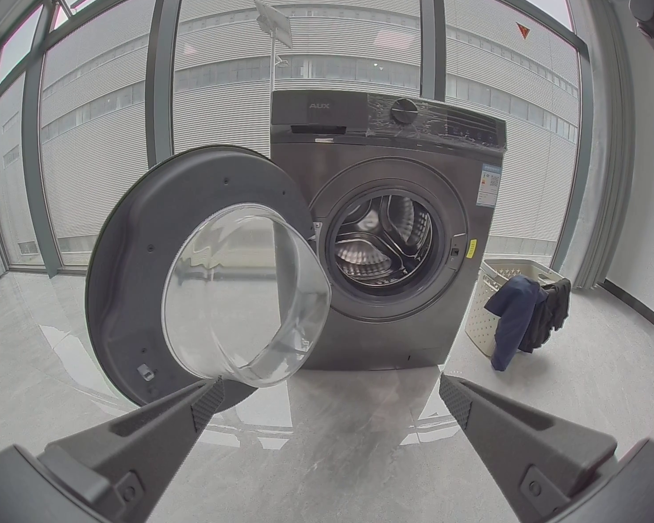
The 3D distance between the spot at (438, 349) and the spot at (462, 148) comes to sixty-four centimetres.
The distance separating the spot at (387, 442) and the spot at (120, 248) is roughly seventy-three centimetres.
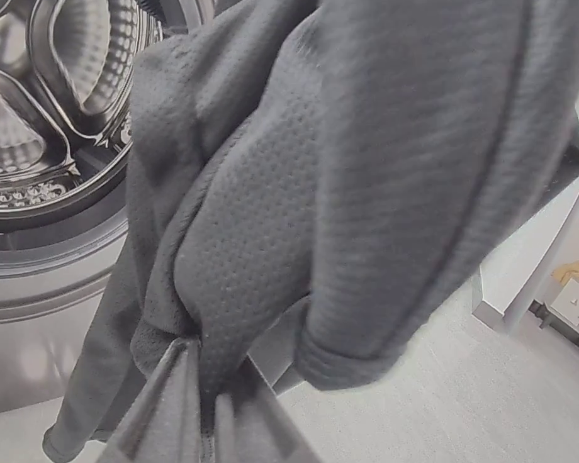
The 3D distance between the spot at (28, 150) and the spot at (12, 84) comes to twelve centimetres.
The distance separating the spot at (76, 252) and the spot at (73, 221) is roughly three centimetres.
